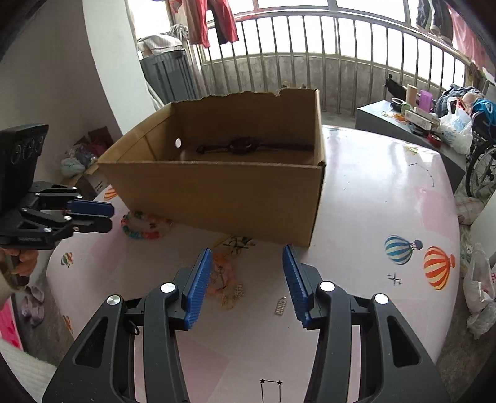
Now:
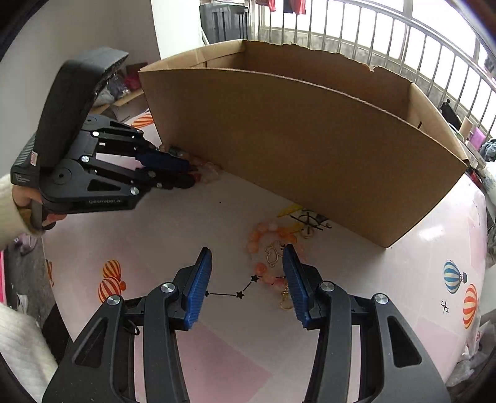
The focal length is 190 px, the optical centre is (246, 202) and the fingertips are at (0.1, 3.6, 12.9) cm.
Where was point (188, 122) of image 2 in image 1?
[141, 191]
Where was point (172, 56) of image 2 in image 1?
[119, 140]
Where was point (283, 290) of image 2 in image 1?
[221, 297]
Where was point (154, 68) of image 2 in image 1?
[107, 158]
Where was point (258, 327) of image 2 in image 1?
[210, 325]
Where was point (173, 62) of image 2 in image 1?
[120, 146]
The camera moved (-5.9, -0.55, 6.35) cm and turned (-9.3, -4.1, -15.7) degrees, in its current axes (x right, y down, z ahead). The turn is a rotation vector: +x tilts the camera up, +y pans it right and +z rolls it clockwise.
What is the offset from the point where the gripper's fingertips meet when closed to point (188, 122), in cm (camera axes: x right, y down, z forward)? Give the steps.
Match in image 1: (141, 191)
Lens distortion: too large to triangulate
Depth ≈ 17.1 cm
Right of the camera ≈ -5.7 cm
Down from the camera ≈ -7.9 cm
Offset = (right, down, depth) - fingertips = (-5.7, -7.9, 17.1) - (0.1, 3.6, 12.9) = (-5.8, -11.5, 4.2) cm
Would the fingertips close on that exact spot? no
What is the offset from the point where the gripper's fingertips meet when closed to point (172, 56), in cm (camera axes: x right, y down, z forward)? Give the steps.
Match in image 1: (119, 140)
Lens distortion: too large to triangulate
Depth ≈ 17.1 cm
Right of the camera ≈ -9.1 cm
Down from the camera ≈ -18.1 cm
Offset = (right, down, depth) - fingertips = (-9.1, -18.1, 17.1) - (0.1, 3.6, 12.9) = (-9.2, -21.7, 4.2) cm
Would the fingertips close on that exact spot? no
